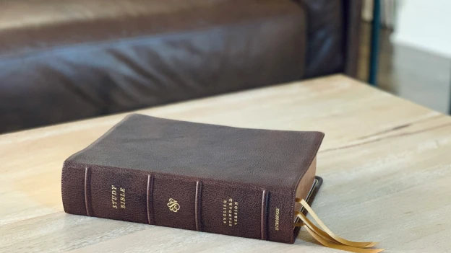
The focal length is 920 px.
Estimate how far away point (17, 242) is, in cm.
86.9
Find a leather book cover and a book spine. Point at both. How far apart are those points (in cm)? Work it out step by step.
Leather book cover: at (194, 176), depth ~ 87.9 cm
Book spine: at (176, 202), depth ~ 88.1 cm
Difference in the image plane ~ 3.0 cm
Depth difference = 88.1 - 87.9 = 0.2 cm
Distance = sqrt(difference in the image plane**2 + depth difference**2) = sqrt(3.0**2 + 0.2**2) = 3.0 cm
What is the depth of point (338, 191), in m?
0.94
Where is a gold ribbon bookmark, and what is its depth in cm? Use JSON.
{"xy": [329, 235], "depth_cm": 86.1}
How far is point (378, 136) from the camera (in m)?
1.04
